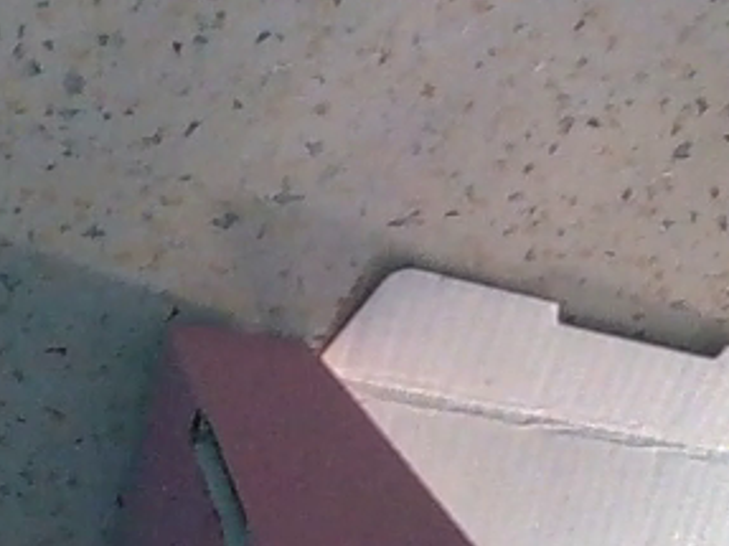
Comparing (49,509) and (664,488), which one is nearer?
(49,509)

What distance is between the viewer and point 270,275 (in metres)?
0.188

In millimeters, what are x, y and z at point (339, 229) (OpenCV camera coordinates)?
(-5, -8, 189)

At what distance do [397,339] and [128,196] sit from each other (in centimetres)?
5.8

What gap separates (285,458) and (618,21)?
0.373 feet

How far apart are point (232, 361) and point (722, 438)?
0.117m

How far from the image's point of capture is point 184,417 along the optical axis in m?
0.151

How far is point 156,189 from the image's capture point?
181mm

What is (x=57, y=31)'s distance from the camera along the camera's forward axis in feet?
0.564

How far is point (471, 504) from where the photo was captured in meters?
0.207

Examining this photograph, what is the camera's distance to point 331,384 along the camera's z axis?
0.547 feet

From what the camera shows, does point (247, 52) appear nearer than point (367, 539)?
No

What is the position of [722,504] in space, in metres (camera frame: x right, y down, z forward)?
(0.082, 0.053, 0.221)

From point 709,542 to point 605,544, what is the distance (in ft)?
0.088

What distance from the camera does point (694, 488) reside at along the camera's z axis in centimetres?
21.9

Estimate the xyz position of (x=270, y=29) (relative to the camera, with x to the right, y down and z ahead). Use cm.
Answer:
(-1.7, -4.3, 17.9)

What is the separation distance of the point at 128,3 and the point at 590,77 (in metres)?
0.088

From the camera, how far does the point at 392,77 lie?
0.186 m

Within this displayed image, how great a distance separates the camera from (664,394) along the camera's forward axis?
0.212 metres

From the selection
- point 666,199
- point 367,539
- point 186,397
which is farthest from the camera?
point 666,199

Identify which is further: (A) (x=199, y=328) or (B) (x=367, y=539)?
(A) (x=199, y=328)

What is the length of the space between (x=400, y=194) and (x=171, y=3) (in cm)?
5.3

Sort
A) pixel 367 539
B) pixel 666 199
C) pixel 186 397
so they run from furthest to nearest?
1. pixel 666 199
2. pixel 186 397
3. pixel 367 539
